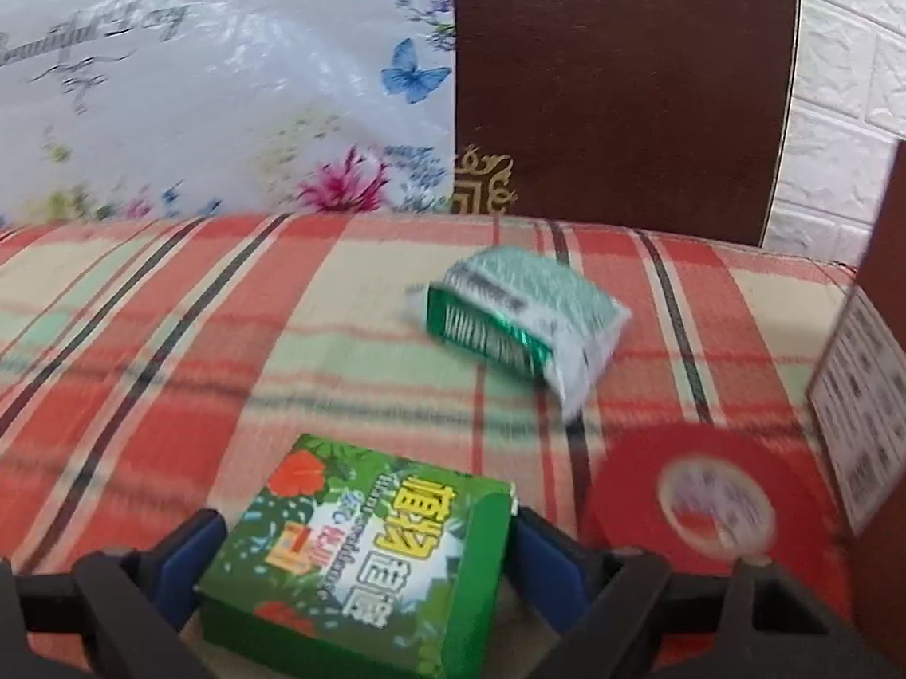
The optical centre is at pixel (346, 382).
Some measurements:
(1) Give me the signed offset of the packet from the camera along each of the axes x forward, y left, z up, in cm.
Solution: (18.9, -5.0, 1.7)
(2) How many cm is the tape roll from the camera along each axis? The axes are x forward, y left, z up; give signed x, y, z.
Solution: (13.5, -9.1, -3.4)
